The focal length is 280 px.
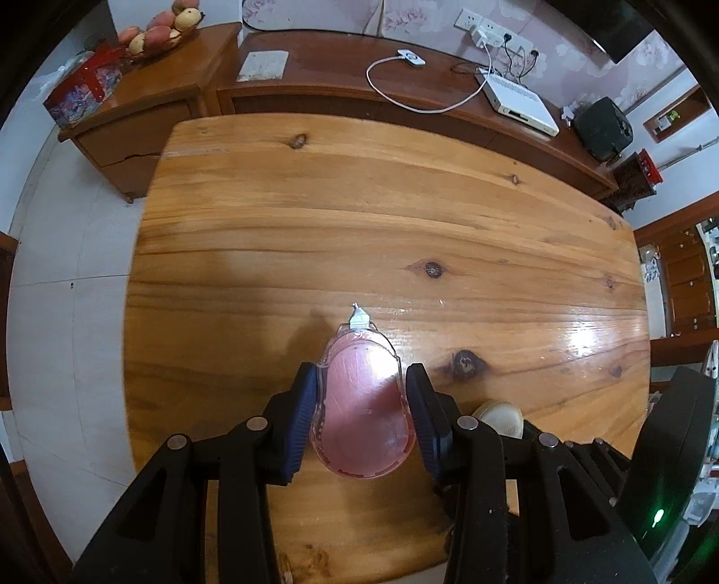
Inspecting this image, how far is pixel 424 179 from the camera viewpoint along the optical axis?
0.196 meters

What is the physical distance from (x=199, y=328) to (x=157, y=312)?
0.108 ft

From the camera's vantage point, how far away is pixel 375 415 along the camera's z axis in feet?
0.355

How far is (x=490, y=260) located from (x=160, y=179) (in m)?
0.261

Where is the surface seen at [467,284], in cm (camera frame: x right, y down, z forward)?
(7.6, -1.2, 18.7)

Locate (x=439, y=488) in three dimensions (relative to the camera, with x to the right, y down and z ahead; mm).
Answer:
(55, 132, 156)

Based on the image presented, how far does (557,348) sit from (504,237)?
0.110 meters

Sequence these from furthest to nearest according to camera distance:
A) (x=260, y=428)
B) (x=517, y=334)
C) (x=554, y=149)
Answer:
(x=554, y=149), (x=517, y=334), (x=260, y=428)

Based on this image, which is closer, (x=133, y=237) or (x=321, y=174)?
(x=321, y=174)

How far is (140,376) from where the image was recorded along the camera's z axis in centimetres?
12.9

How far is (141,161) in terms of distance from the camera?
54.3cm

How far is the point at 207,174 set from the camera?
16.0cm

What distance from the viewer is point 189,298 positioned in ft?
0.478

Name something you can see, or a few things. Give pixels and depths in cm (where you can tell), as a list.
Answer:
- wooden table (359, 215): 17.8 cm
- white box (521, 103): 66.4 cm
- fruit bowl (157, 32)
- pink correction-tape dispenser (363, 406): 10.8 cm
- dark sideboard (359, 67): 58.9 cm

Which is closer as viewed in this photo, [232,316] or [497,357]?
[232,316]

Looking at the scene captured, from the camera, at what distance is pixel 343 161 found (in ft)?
0.602

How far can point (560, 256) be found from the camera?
0.718ft

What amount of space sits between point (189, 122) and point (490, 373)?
31.1cm
